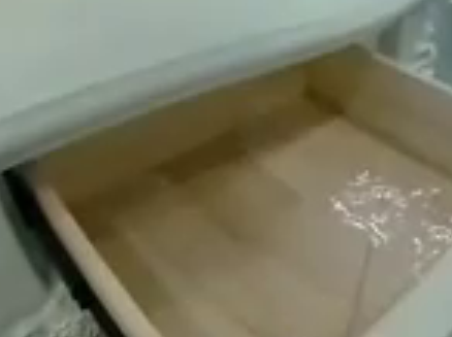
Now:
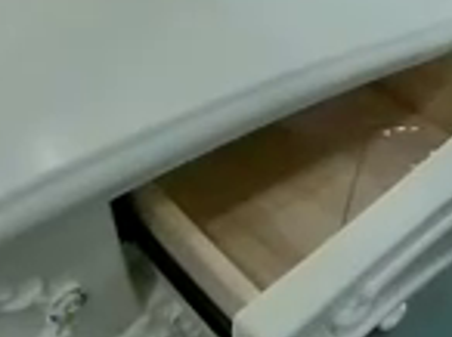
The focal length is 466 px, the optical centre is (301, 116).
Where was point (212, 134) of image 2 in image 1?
[68, 122]
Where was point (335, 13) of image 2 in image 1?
[215, 19]
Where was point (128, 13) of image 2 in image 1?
[35, 31]
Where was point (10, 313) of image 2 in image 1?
out of view
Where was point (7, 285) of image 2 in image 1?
out of view
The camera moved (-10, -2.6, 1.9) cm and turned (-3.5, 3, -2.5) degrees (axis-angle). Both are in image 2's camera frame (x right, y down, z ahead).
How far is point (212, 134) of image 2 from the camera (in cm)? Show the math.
Match in image 1: (68, 122)
Lens distortion: too large to triangulate
Depth ≈ 22.0 cm
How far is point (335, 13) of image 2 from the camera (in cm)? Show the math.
Match in image 1: (215, 19)
Lens distortion: small
Corrected for the turn = (215, 19) rotated by (3.5, -3, 2.5) degrees = (193, -17)
Parallax in x = 193 - 335 = -142 px
Pixels from centre = 193 - 301 = -108 px
Depth = (focal length · move right - pixels from centre · move ahead) / parallax = (466 · (-10) - (-108) · 1.9) / (-142) = (-4660 - (-205.2)) / (-142) = -4454.8 / (-142) = 31.4 cm
